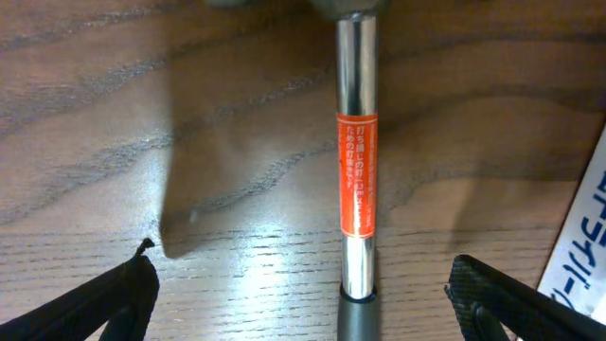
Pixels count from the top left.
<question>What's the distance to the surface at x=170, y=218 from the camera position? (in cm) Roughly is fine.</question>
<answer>10 cm</answer>
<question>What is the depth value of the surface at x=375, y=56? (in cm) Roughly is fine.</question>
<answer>7 cm</answer>
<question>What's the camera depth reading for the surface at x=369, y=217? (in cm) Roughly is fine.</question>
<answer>8 cm</answer>
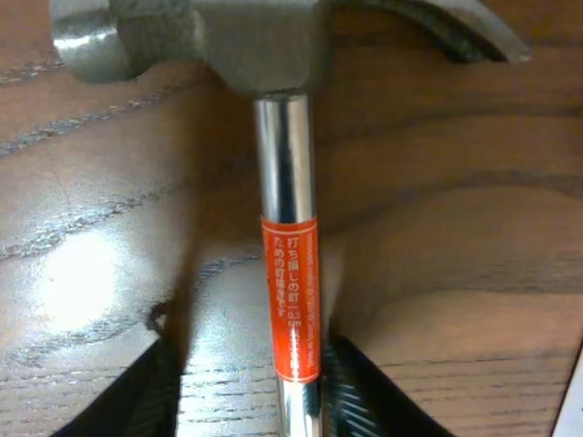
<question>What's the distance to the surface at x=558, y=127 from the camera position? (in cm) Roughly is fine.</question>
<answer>8 cm</answer>
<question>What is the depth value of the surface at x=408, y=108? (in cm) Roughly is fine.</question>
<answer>8 cm</answer>
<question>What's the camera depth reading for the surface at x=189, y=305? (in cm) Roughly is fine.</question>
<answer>9 cm</answer>
